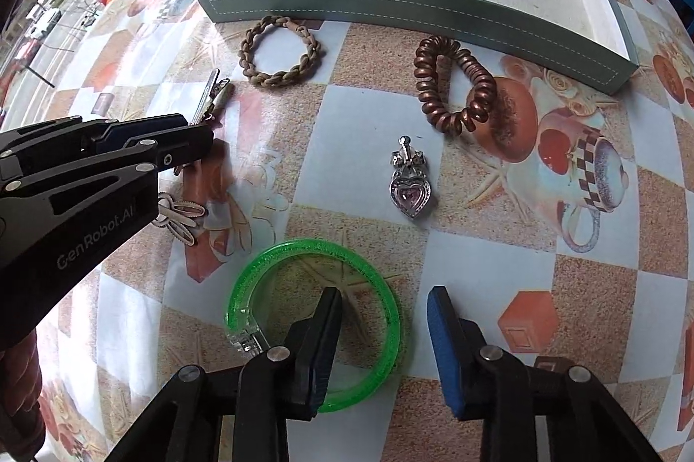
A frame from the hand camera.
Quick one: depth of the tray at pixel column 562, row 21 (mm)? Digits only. 157
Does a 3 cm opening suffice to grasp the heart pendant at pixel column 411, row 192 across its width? Yep.
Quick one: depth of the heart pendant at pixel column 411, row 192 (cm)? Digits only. 13.2
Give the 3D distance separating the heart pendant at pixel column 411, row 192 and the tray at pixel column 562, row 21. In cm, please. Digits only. 18.1
